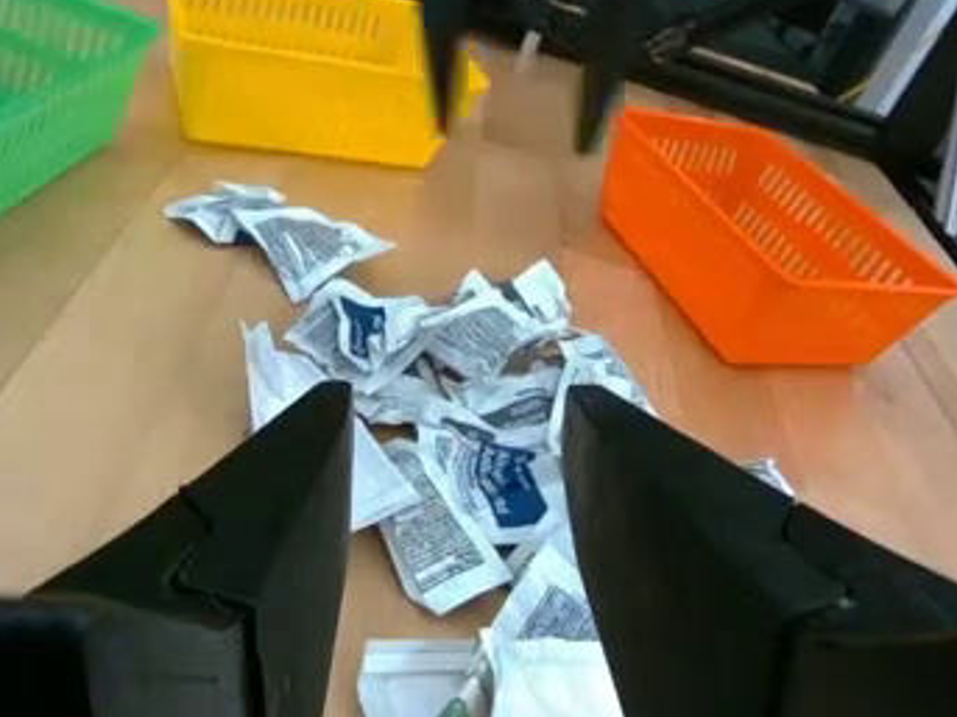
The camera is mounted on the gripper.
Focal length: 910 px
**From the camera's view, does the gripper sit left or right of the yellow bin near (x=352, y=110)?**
Right.

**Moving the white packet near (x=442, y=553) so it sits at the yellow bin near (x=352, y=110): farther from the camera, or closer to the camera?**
Farther.

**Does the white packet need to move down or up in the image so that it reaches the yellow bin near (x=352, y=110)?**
Up.

